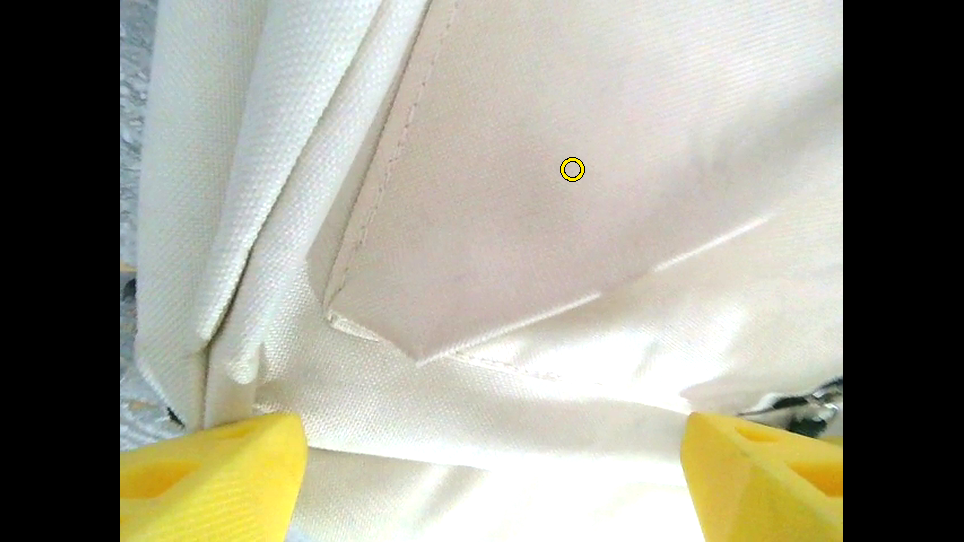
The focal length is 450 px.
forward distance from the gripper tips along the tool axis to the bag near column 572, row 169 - 3.4 centimeters
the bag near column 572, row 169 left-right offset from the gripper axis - 1.8 centimeters to the right
